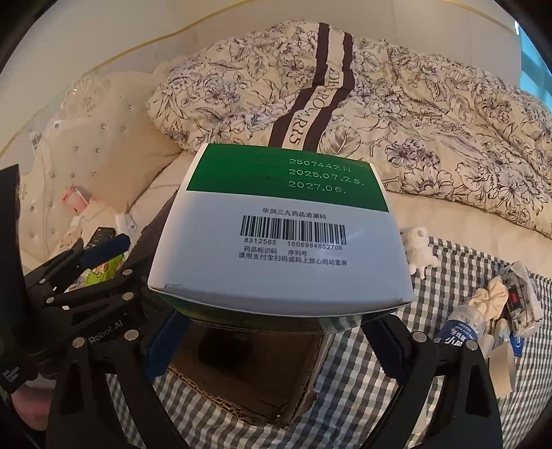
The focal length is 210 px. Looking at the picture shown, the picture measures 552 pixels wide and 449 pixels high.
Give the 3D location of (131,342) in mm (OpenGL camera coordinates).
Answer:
(-56, -43, -60)

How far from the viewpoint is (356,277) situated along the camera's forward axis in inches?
2.66

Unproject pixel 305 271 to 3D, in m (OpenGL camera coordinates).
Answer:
(0.010, -0.013, -0.068)

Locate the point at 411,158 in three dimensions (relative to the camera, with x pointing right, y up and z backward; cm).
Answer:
(26.5, 14.3, -33.7)

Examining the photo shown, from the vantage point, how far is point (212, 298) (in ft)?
0.203

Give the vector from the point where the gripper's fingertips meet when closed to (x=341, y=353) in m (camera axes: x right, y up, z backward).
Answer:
(0.083, -0.119, -0.102)

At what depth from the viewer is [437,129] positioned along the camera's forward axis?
0.352 m

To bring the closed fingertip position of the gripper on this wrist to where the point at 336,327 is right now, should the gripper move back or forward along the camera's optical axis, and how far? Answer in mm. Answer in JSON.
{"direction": "back", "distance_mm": 48}

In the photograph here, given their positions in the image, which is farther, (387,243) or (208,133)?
(208,133)

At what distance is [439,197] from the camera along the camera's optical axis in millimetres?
330

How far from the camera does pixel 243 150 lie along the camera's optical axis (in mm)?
100

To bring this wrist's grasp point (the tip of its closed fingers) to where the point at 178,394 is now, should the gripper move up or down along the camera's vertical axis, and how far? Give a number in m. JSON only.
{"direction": "down", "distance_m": 0.209}

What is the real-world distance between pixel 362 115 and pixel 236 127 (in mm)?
321

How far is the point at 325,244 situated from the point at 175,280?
53 millimetres

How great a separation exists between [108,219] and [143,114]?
0.465 meters

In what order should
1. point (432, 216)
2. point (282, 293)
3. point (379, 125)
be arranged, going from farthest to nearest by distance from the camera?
point (379, 125) → point (432, 216) → point (282, 293)

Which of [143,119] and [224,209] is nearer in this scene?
[224,209]

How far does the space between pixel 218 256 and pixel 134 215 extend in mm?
609

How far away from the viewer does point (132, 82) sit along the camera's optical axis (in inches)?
29.73

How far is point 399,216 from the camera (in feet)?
1.129

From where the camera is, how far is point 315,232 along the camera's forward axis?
7.6 centimetres

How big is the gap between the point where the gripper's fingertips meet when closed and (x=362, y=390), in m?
0.202

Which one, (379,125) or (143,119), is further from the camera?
(143,119)

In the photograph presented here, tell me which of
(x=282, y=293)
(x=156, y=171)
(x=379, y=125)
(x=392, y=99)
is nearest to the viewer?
(x=282, y=293)

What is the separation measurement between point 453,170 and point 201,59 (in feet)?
2.844

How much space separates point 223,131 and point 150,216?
30.4cm

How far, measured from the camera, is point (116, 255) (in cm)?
16.3
